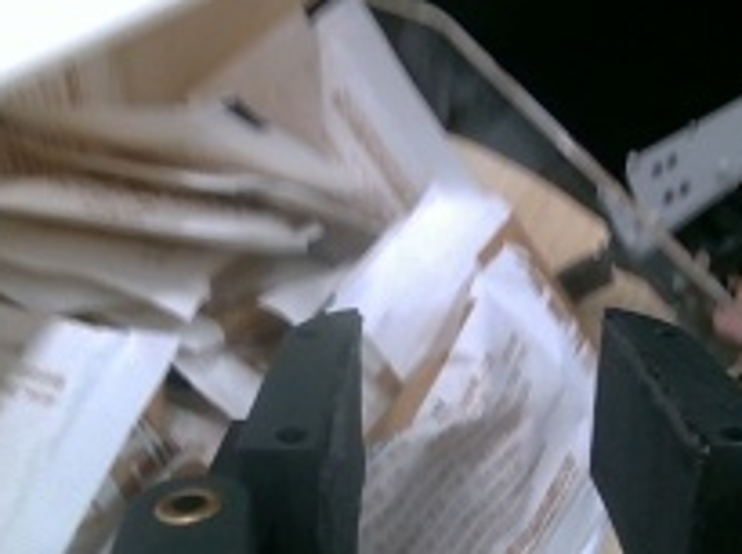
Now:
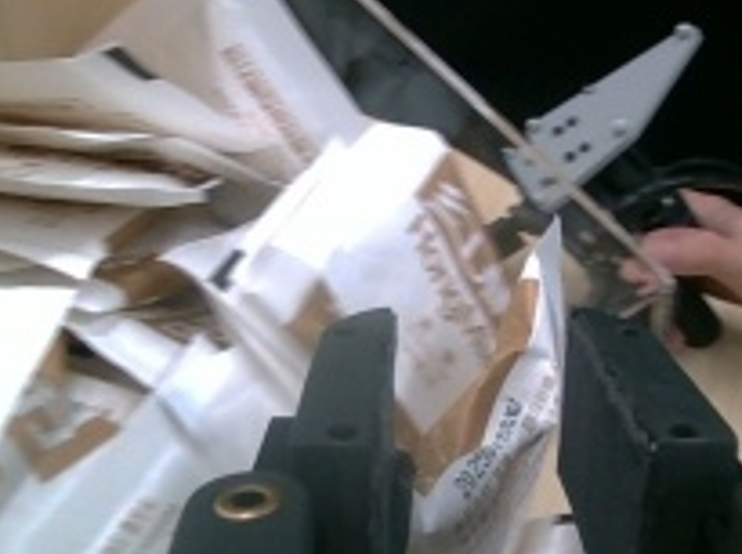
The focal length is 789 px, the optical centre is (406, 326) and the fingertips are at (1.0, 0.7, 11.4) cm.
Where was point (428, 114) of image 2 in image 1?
[527, 154]
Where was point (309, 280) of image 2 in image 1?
[395, 323]
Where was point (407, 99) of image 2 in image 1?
[506, 141]
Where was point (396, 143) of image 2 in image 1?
[483, 190]
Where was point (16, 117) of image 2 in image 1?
[136, 157]
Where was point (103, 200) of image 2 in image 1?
[207, 243]
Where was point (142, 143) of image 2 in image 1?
[250, 185]
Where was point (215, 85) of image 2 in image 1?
[323, 130]
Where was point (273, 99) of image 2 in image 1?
[376, 144]
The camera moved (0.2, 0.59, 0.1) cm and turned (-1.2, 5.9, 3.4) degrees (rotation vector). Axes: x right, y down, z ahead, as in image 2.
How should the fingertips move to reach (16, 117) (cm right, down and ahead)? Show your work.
In image 1: (136, 157)
Lens distortion: small
Without the rotation = (136, 157) rotated by (1.2, -5.9, -3.4) degrees = (29, 152)
Parallax in y = 152 − 117 = 35 px
Pixels from centre = 152 − 326 = -174 px
Depth = (focal length × move down − pixels from centre × move ahead) ÷ parallax = (789 × 0.59 − (-174) × 0.1) ÷ 35 = (465.51 − (-17.4)) ÷ 35 = 482.91 ÷ 35 = 13.8 cm
Right of the camera = (x − centre x) × depth ÷ focal length = (16 − 406) × 13.8 ÷ 789 = -6.8 cm
Down from the camera = (y − centre y) × depth ÷ focal length = (117 − 326) × 13.8 ÷ 789 = -3.7 cm
Offset = (right, down, depth) − fingertips = (-6.8, -3.7, 13.8) − (1.0, 0.7, 11.4) = (-7.8, -4.4, 2.4) cm
Would the fingertips close on that exact spot? no
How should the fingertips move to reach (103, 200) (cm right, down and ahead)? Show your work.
In image 1: (207, 243)
Lens distortion: small
Without the rotation = (207, 243) rotated by (1.2, -5.9, -3.4) degrees = (112, 238)
Parallax in y = 238 − 200 = 38 px
Pixels from centre = 238 − 326 = -88 px
Depth = (focal length × move down − pixels from centre × move ahead) ÷ parallax = (789 × 0.59 − (-88) × 0.1) ÷ 38 = (465.51 − (-8.8)) ÷ 38 = 474.31 ÷ 38 = 12.5 cm
Right of the camera = (x − centre x) × depth ÷ focal length = (103 − 406) × 12.5 ÷ 789 = -4.8 cm
Down from the camera = (y − centre y) × depth ÷ focal length = (200 − 326) × 12.5 ÷ 789 = -2.0 cm
Offset = (right, down, depth) − fingertips = (-4.8, -2.0, 12.5) − (1.0, 0.7, 11.4) = (-5.8, -2.7, 1.1) cm
Would the fingertips close on that exact spot? no
